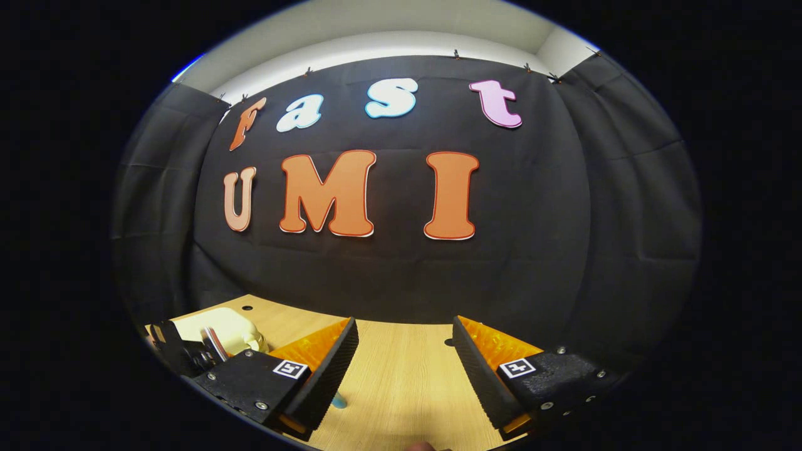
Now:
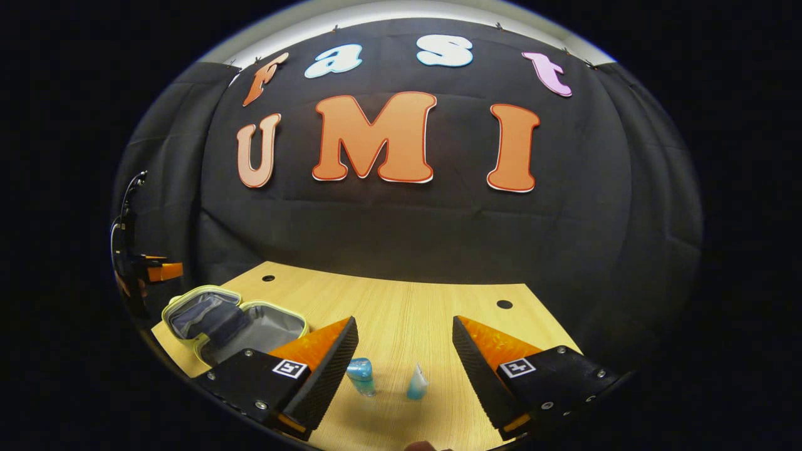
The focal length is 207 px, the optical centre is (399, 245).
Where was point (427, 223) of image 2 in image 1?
[372, 270]
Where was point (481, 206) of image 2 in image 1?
[422, 255]
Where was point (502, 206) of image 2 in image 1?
[443, 254]
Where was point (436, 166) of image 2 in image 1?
[376, 221]
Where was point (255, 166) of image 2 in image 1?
[238, 212]
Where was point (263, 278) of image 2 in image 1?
[243, 307]
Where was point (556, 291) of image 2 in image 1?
[517, 329]
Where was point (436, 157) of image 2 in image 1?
[376, 212]
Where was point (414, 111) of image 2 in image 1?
[356, 170]
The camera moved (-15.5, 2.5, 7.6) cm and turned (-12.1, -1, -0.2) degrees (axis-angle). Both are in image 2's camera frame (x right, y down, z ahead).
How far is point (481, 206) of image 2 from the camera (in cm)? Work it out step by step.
Same point in image 1: (422, 255)
Lens distortion: too large to triangulate
Depth by eye ≈ 54.2 cm
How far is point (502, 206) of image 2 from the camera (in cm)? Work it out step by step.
Same point in image 1: (443, 254)
Lens distortion: too large to triangulate
Depth by eye ≈ 53.4 cm
